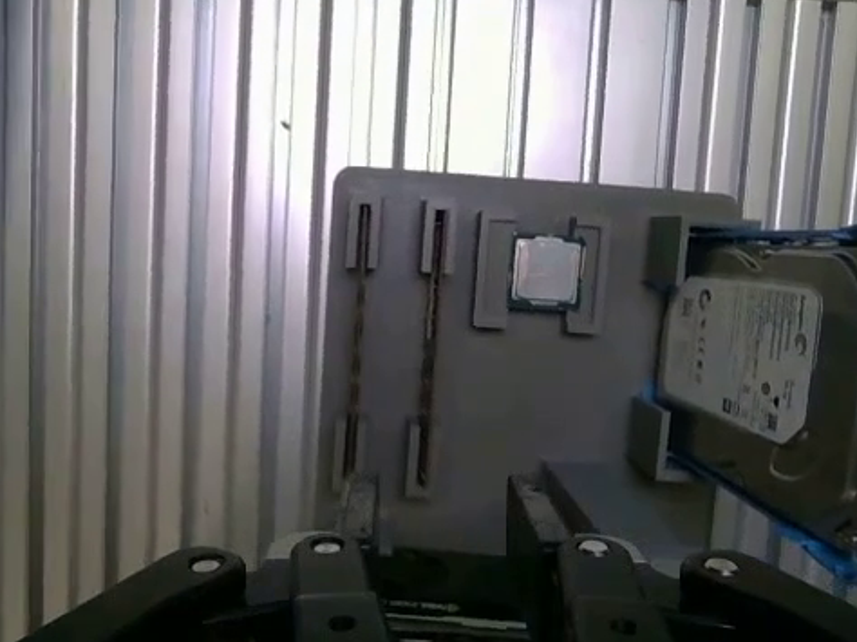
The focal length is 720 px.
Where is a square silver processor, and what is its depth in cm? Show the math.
Position in the image: (548, 261)
Endpoints: (543, 307), (551, 237)
Apparent span = √((551 - 543)² + (307 - 237)²) = 70 px
True span ≈ 3.5 cm
Depth = focal length · true span / apparent span = 720 · 3.5 / 70 = 36.0 cm
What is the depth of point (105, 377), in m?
0.365
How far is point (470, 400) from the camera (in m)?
0.366
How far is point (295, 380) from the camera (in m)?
0.370
